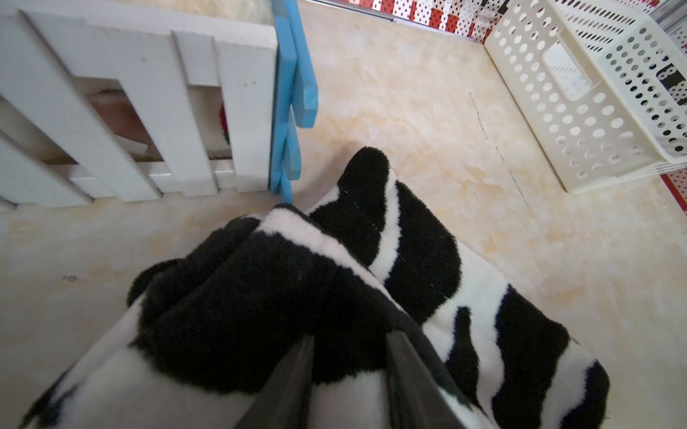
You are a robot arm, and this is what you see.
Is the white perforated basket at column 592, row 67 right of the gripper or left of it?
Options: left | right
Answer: right
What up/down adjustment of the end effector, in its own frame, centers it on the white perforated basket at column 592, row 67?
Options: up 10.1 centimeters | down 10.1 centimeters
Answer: up 10.1 centimeters
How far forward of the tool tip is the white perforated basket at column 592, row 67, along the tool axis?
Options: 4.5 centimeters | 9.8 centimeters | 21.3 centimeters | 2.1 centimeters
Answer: 21.3 centimeters
